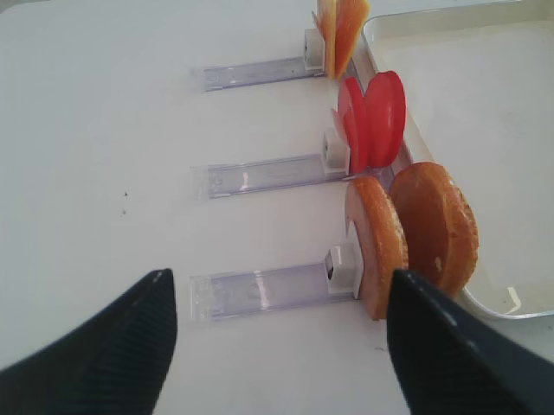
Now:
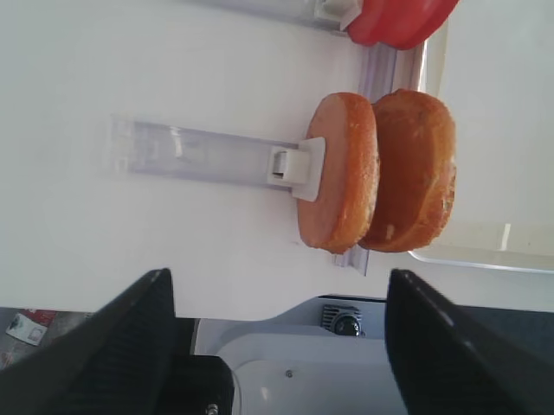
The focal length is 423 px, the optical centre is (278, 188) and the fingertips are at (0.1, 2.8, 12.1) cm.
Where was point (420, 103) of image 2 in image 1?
[412, 168]
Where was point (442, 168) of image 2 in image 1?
[445, 188]
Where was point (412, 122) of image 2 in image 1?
[412, 181]
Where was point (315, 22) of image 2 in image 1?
[327, 177]
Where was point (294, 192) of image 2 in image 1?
[354, 290]
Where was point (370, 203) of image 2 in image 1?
[396, 226]
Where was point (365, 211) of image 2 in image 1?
[394, 233]
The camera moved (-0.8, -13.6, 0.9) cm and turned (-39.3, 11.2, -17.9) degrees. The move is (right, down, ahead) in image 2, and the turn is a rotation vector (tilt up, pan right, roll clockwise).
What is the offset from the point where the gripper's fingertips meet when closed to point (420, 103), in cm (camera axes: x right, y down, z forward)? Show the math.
Same point in image 1: (412, 168)
Lens distortion: small
Without the rotation = (412, 168) rotated by (39.3, -11.2, 17.9) degrees = (401, -129)
Disparity in y = -129 - 103 = -232 px
Pixels from centre = -129 - 188 = -317 px
Depth = (focal length · move down - pixels from centre · move ahead) / disparity = (423 · (-13.6) - (-317) · 0.9) / (-232) = (-5752.8 - (-285.3)) / (-232) = -5467.5 / (-232) = 23.6 cm
Right of the camera = (x - centre x) · depth / focal length = (420 - 278) · 23.6 / 423 = 7.9 cm
Down from the camera = (y - centre y) · depth / focal length = (103 - 188) · 23.6 / 423 = -4.7 cm
Offset = (right, down, depth) - fingertips = (7.9, -4.7, 23.6) - (0.1, 2.8, 12.1) = (7.8, -7.5, 11.5) cm
Between the fingers? no
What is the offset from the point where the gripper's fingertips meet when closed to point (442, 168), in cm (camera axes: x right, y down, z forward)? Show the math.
Same point in image 1: (445, 188)
Lens distortion: small
Without the rotation = (445, 188) rotated by (39.3, -11.2, 17.9) degrees = (422, -86)
Disparity in y = -86 - 168 = -254 px
Pixels from centre = -86 - 188 = -274 px
Depth = (focal length · move down - pixels from centre · move ahead) / disparity = (423 · (-13.6) - (-274) · 0.9) / (-254) = (-5752.8 - (-246.6)) / (-254) = -5506.2 / (-254) = 21.7 cm
Right of the camera = (x - centre x) · depth / focal length = (442 - 278) · 21.7 / 423 = 8.4 cm
Down from the camera = (y - centre y) · depth / focal length = (168 - 188) · 21.7 / 423 = -1.0 cm
Offset = (right, down, depth) - fingertips = (8.4, -1.0, 21.7) - (0.1, 2.8, 12.1) = (8.3, -3.8, 9.6) cm
Between the fingers? no
